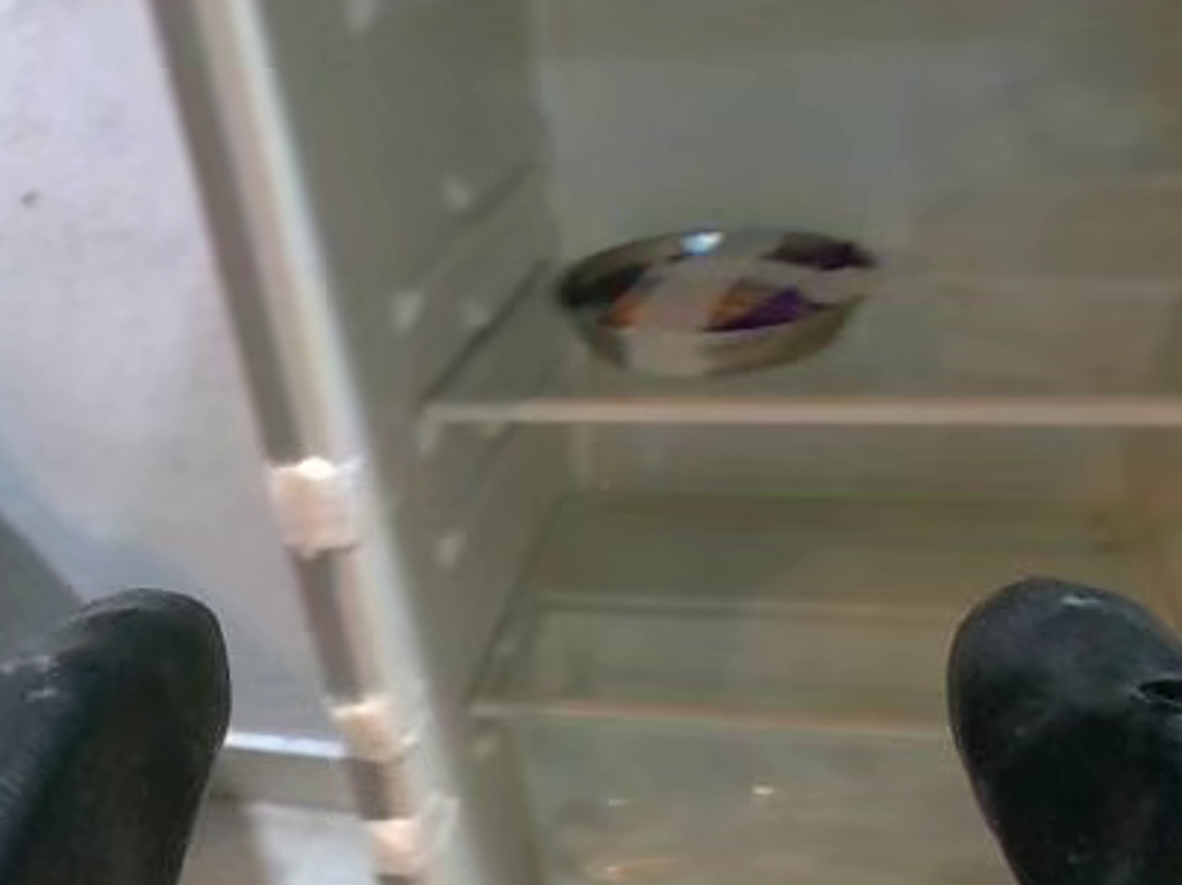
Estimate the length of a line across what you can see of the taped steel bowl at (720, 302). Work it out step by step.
Physical size ≈ 14.0 cm
Edge pixels: (563, 302), (857, 302)
Size in pixels = 857 - 563 = 294 px
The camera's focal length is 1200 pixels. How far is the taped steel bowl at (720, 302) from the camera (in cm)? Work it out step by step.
Distance from the camera = focal length × physical size / size in pixels = 1200 × 14.0 / 294 = 57.1 cm
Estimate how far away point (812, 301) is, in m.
0.56
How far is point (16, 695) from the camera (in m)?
0.07
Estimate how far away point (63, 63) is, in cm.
89.2
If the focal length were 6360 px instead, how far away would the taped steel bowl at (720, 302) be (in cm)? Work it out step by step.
Distance from the camera = focal length × physical size / size in pixels = 6360 × 14.0 / 294 = 302.9 cm
